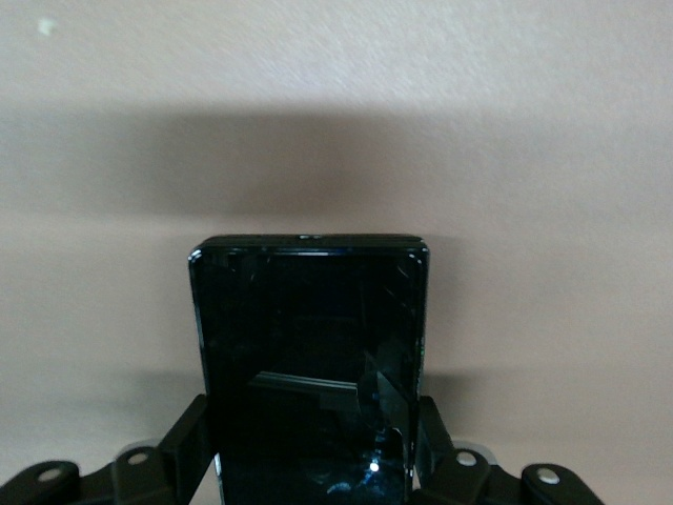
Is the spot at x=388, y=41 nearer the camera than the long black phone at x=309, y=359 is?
Yes.

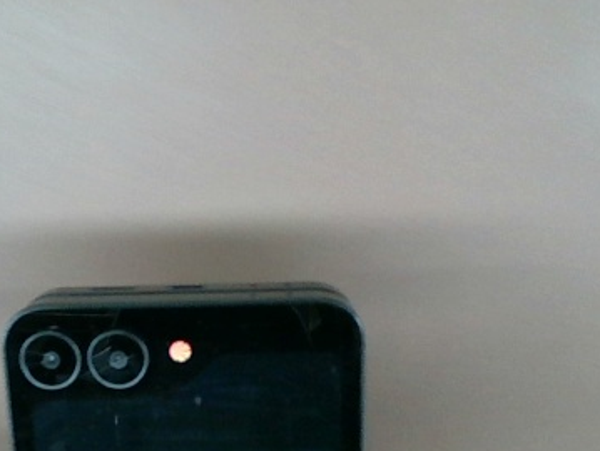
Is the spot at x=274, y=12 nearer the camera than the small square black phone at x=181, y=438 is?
No.

